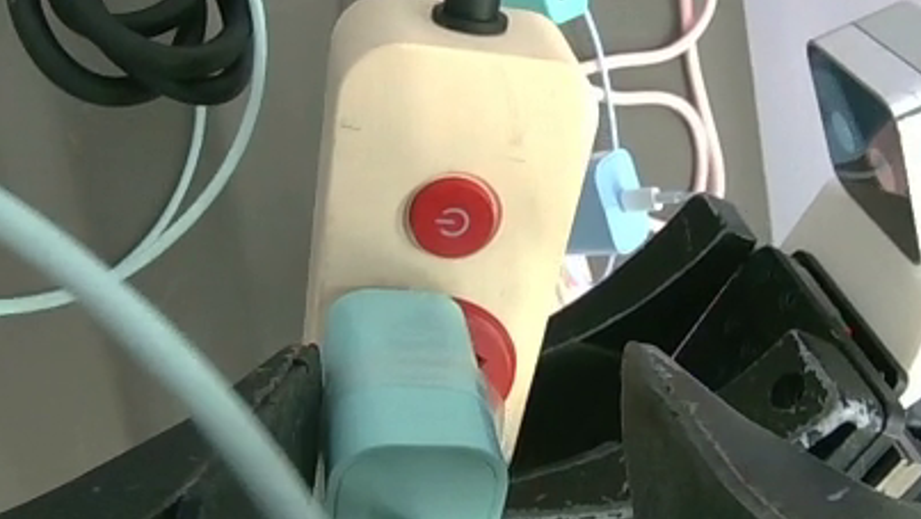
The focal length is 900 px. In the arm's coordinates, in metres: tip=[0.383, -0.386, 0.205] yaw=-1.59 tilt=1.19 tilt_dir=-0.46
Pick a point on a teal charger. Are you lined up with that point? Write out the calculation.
Teal charger: pixel (414, 456)
Spot straight below the gripper: (47, 362)
Gap right in the picture ~ -0.022 m (measured in the arm's xy plane; from this camera angle, the point appears right of the landing spot)
Gap up in the picture ~ -0.012 m
Picture right, in the arm's axes = (cos(yaw), sin(yaw)) = (cos(-1.59), sin(-1.59)) = (-0.019, -1.000)
Picture up, in the arm's axes = (-sin(yaw), cos(yaw)) = (1.000, -0.019)
Move = gap right * picture right + gap up * picture up = -0.022 * (-0.019, -1.000) + (-0.012) * (1.000, -0.019) = (-0.012, 0.022) m
Target = tip + move = (0.383, -0.386) + (-0.012, 0.022) = (0.371, -0.364) m
Length of the move = sqrt((-0.012)**2 + 0.022**2) = 0.025 m
Lined up (within 0.02 m)? 0.025 >= 0.02, so no
